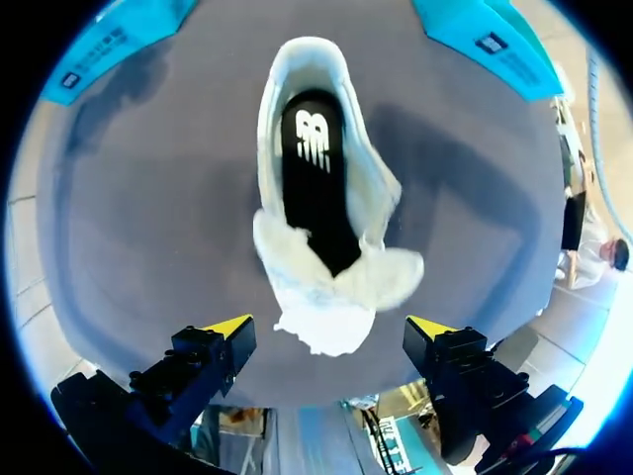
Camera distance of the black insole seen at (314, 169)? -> approx. 6.9 inches
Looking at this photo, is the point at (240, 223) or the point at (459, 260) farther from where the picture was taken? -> the point at (459, 260)
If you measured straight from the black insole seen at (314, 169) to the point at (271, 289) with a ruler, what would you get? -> approx. 5.5 inches
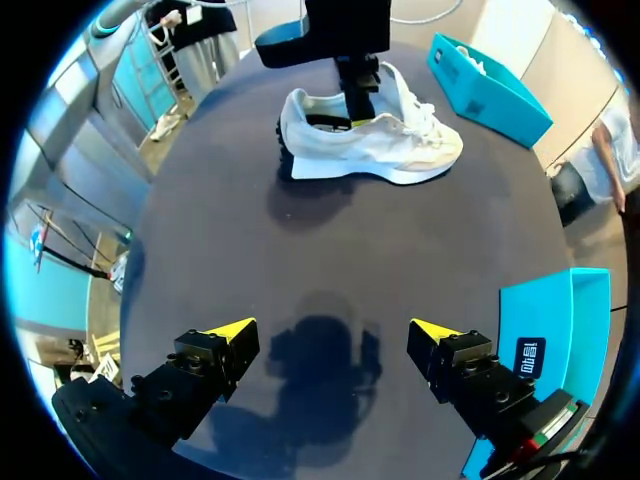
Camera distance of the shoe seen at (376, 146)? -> approx. 9.3 inches
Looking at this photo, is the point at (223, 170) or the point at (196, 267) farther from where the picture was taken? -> the point at (223, 170)
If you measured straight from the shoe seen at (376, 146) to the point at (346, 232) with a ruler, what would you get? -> approx. 4.6 inches
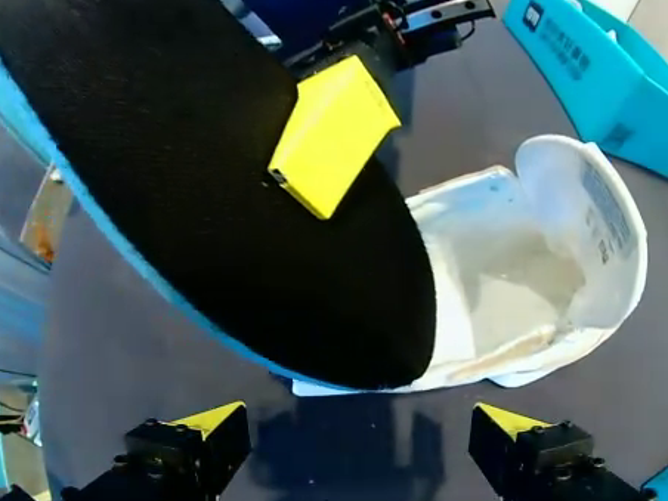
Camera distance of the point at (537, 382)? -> approx. 7.3 inches
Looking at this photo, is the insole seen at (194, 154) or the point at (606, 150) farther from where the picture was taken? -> the point at (606, 150)
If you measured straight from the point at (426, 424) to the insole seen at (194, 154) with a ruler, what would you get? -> approx. 8.2 inches
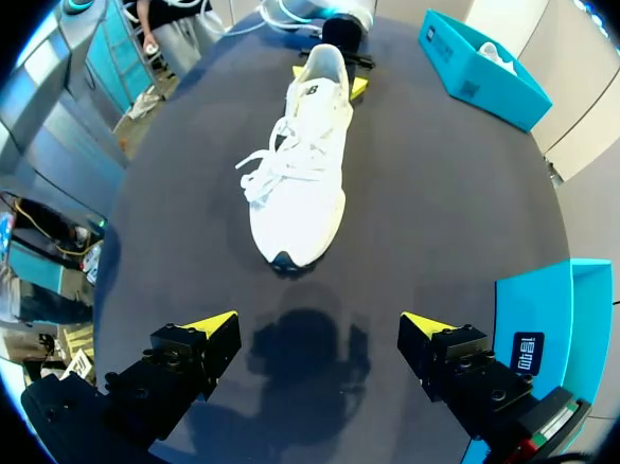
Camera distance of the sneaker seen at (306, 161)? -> approx. 8.0 inches
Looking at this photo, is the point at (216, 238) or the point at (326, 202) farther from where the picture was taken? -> the point at (216, 238)
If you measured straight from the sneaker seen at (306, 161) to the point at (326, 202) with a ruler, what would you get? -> approx. 1.7 inches
